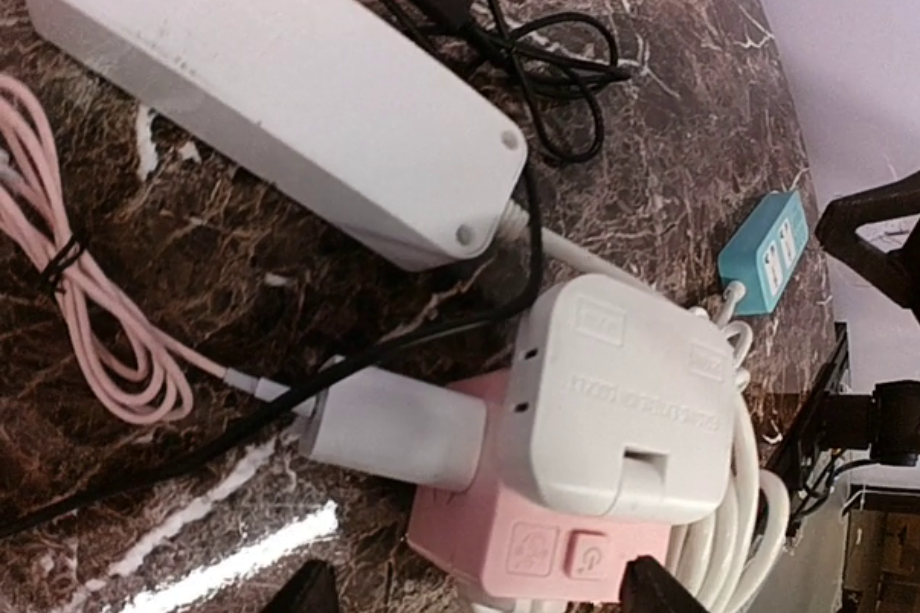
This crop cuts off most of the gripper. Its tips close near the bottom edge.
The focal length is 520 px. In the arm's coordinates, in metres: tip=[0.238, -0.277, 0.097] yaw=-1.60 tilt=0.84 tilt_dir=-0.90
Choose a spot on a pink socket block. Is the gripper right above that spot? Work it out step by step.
Pink socket block: at (510, 548)
Spot straight below the gripper: (487, 588)
Offset right in the image ≈ 0.020 m
Offset up in the image ≈ 0.000 m
Image right, in the arm's axes = (cos(yaw), sin(yaw)) = (cos(-1.60), sin(-1.60)) = (-0.029, -1.000)
Image up, in the arm's axes = (-sin(yaw), cos(yaw)) = (1.000, -0.029)
Move = offset right × image right + offset up × image up = 0.020 × (-0.029, -1.000) + 0.000 × (1.000, -0.029) = (-0.001, -0.020) m
New position = tip + move = (0.238, -0.277) + (-0.001, -0.020) = (0.237, -0.297) m
Distance to move = √((-0.001)² + (-0.020)²) = 0.02002 m
Lined up (within 0.02 m)? 0.02002 ≥ 0.02, so no
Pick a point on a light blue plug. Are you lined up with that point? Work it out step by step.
Light blue plug: at (760, 258)
Spot straight below the gripper: (487, 588)
Offset right in the image ≈ 0.290 m
Offset up in the image ≈ 0.105 m
Image right, in the arm's axes = (cos(yaw), sin(yaw)) = (cos(-1.60), sin(-1.60)) = (-0.029, -1.000)
Image up, in the arm's axes = (-sin(yaw), cos(yaw)) = (1.000, -0.029)
Move = offset right × image right + offset up × image up = 0.290 × (-0.029, -1.000) + 0.105 × (1.000, -0.029) = (0.097, -0.293) m
New position = tip + move = (0.238, -0.277) + (0.097, -0.293) = (0.335, -0.570) m
Distance to move = √(0.097² + (-0.293)²) = 0.309 m
Lined up (within 0.02 m)? 0.309 ≥ 0.02, so no
